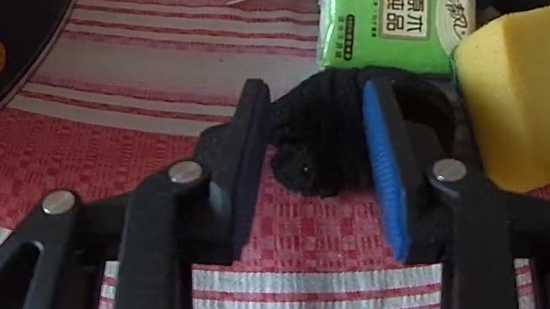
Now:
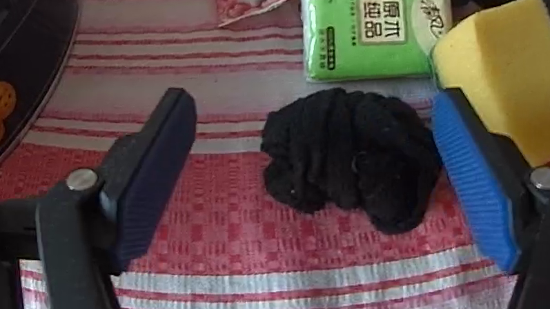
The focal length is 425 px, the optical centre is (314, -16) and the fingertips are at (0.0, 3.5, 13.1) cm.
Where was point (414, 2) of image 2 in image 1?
out of view
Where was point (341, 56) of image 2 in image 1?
[359, 47]
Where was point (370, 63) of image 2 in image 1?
[388, 57]
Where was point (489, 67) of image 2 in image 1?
[514, 73]
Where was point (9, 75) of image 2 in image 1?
[0, 33]
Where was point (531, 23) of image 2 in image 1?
out of view
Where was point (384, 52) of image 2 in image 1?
[404, 47]
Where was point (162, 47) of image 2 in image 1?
[166, 20]
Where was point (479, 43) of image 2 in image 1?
[506, 47]
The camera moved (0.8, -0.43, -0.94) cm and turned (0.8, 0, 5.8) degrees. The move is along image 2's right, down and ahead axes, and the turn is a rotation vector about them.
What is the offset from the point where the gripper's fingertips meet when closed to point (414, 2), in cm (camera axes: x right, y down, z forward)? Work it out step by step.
Match in image 1: out of view, so can't triangulate
Depth by eye ~ 16.3 cm
Right of the camera = (x - centre x) * depth / focal length = (414 - 314) * 16.3 / 425 = 3.8 cm
Down from the camera = (y - centre y) * depth / focal length = (2 - (-16)) * 16.3 / 425 = 0.7 cm
From the fingertips = (right, down, depth) - fingertips = (3.8, 0.7, 16.3) - (0.0, 3.5, 13.1) = (3.8, -2.8, 3.2) cm
Between the fingers? no
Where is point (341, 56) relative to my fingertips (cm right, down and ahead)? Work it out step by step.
Match in image 1: (359, 47)
Lens distortion: small
Corrected for the turn = (359, 47) rotated by (-0.8, 0, -5.8) degrees = (366, 48)
Shift in x = 366 - 341 = 25 px
Pixels from centre = 366 - 314 = 52 px
Depth = (focal length * move right - pixels from centre * move ahead) / shift = (425 * 0.8 - 52 * (-0.94)) / 25 = (340 - (-48.88)) / 25 = 388.88 / 25 = 15.6 cm
Right of the camera = (x - centre x) * depth / focal length = (341 - 314) * 15.6 / 425 = 1.0 cm
Down from the camera = (y - centre y) * depth / focal length = (56 - (-16)) * 15.6 / 425 = 2.6 cm
From the fingertips = (right, down, depth) - fingertips = (1.0, 2.6, 15.6) - (0.0, 3.5, 13.1) = (1.0, -0.9, 2.5) cm
Between the fingers? no
